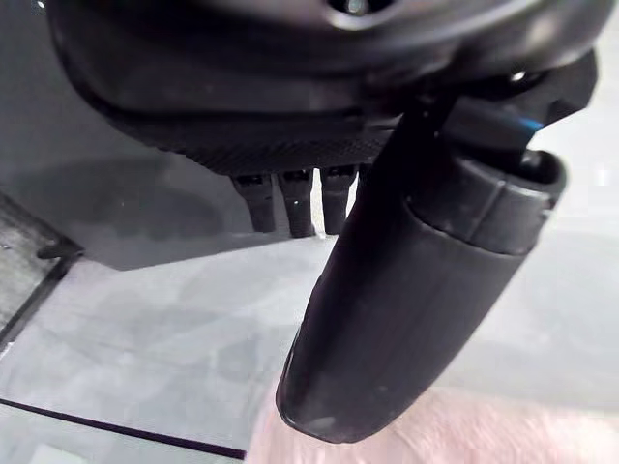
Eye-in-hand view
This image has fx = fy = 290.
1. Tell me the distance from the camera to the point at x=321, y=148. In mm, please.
The depth is 73 millimeters.
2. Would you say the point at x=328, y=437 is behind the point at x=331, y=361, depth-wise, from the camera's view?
yes
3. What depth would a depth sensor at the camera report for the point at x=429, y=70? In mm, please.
Somewhere near 47 millimeters.
